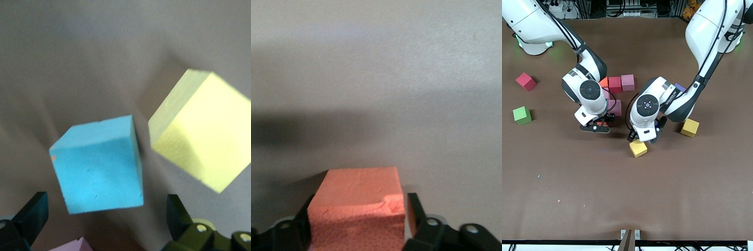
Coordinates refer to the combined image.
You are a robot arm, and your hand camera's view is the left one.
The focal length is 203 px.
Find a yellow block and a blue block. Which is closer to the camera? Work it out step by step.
Yellow block: at (215, 130), depth ≈ 12.8 cm
Blue block: at (97, 165), depth ≈ 14.9 cm
Depths: 12.8 < 14.9
Closer: yellow block
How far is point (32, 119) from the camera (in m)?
0.20
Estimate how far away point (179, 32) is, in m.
0.17
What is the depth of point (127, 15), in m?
0.17
